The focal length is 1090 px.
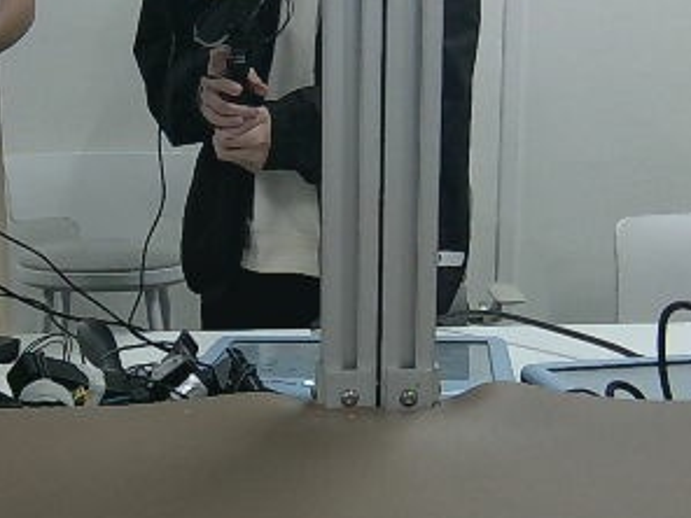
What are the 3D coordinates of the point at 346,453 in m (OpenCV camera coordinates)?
(0.001, 0.098, 0.544)

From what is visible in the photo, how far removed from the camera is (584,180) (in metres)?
2.61

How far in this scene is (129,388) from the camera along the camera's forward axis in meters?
0.84

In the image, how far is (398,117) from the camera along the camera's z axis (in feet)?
1.93

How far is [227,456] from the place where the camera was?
1.762 ft

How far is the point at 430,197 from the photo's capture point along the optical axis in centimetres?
59.7

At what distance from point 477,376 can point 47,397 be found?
0.40 metres

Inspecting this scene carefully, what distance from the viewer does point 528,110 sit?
101.17 inches

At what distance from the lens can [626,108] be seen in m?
2.59

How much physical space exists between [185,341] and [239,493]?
46.6 centimetres

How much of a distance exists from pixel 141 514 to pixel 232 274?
3.480ft

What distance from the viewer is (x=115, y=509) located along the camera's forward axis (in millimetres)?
466

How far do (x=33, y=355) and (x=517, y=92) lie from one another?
1.94m

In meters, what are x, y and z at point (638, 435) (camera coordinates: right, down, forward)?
(0.152, 0.093, 0.584)

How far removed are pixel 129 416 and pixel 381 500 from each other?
0.18m

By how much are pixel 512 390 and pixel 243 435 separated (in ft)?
0.56

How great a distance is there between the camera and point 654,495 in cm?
50.0

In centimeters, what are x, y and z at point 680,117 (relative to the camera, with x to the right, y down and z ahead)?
(75.9, -32.0, 260.6)
